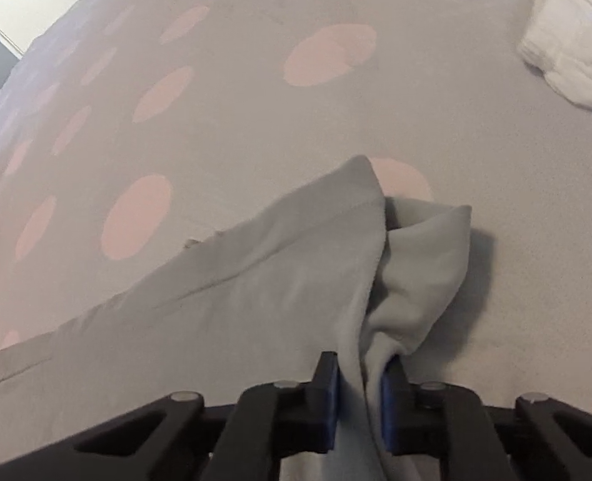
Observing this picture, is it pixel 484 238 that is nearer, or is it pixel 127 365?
pixel 484 238

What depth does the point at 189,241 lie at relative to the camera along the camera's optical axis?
291 millimetres

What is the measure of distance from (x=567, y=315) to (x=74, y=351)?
28.4 cm

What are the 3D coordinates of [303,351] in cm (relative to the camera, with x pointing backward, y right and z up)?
(-17.6, 0.2, -4.3)

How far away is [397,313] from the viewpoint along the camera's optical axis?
16.2cm

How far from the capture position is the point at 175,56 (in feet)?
1.566

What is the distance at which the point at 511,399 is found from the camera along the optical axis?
15.2 centimetres

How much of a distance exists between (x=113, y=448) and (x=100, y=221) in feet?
1.074

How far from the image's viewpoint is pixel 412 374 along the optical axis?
0.537ft

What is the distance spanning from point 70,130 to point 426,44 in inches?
18.01

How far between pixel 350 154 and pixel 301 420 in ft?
0.630

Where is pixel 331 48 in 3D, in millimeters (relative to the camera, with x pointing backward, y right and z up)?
(-329, 23, 144)

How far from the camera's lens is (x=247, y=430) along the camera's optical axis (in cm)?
7.8

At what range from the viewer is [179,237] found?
30.0 centimetres

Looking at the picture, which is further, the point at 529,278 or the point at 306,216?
the point at 306,216

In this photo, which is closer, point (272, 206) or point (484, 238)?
point (484, 238)

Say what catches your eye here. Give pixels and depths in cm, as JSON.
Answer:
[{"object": "grey garment", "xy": [245, 282], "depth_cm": 21.1}]

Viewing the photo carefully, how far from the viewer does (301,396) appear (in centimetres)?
9.9
